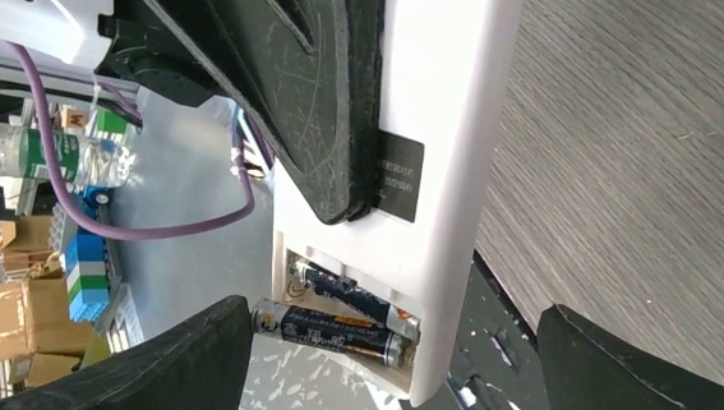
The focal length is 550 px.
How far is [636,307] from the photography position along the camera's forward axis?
0.774 feet

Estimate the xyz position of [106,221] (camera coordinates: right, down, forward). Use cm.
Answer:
(-35.4, 2.5, 79.6)

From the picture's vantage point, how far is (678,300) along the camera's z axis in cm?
22.2

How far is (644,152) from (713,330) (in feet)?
0.268

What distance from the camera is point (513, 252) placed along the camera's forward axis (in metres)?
0.290

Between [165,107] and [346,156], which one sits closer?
[346,156]

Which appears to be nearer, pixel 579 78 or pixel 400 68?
pixel 400 68

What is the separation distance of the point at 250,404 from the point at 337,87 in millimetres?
448

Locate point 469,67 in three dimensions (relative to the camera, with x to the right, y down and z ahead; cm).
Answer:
(1.9, -2.4, 9.8)

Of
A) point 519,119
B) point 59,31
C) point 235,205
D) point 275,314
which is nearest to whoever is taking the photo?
point 275,314

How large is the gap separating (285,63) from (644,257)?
7.58 inches

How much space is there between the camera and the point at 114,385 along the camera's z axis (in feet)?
0.280

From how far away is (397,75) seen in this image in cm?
10.8

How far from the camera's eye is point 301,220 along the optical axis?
137 millimetres

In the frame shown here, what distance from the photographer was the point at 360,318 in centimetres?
13.8

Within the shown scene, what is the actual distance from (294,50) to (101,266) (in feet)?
2.326

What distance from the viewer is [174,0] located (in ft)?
0.398

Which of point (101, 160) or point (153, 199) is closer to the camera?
point (153, 199)

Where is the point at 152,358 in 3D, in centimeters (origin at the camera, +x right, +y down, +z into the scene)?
(-3.7, 2.7, 9.8)

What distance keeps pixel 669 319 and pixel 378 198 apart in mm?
174

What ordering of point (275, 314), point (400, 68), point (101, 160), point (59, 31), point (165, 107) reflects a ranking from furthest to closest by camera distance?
point (101, 160), point (165, 107), point (59, 31), point (275, 314), point (400, 68)

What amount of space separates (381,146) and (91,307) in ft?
2.333

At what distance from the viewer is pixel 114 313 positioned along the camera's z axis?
2.405 ft
